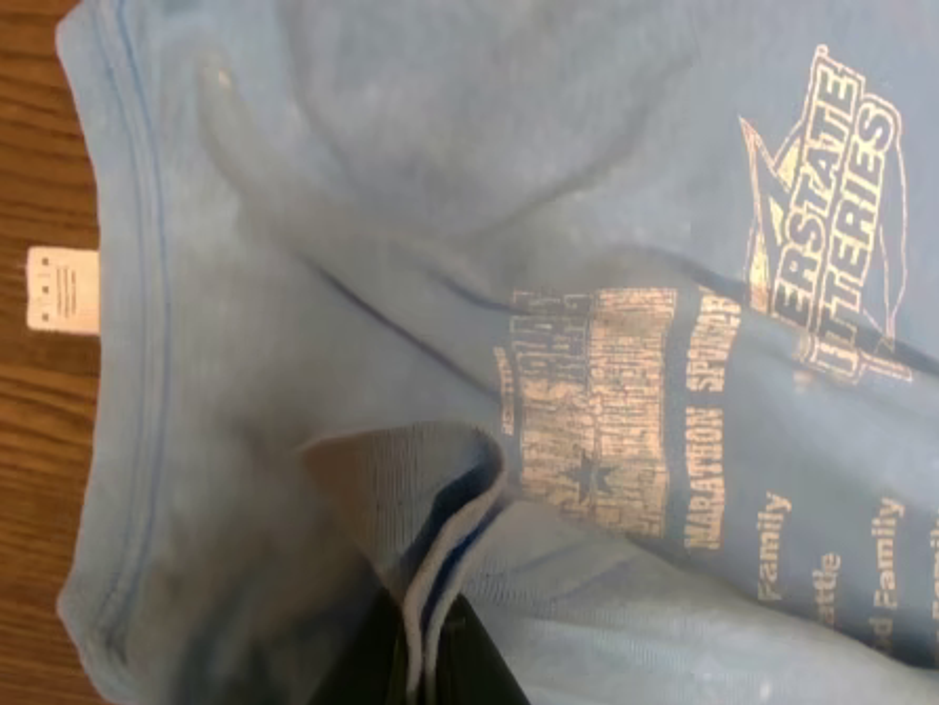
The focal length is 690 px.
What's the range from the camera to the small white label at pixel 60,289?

Close to 21.6 centimeters.

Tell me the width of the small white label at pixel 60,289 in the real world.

2.2 centimeters wide.

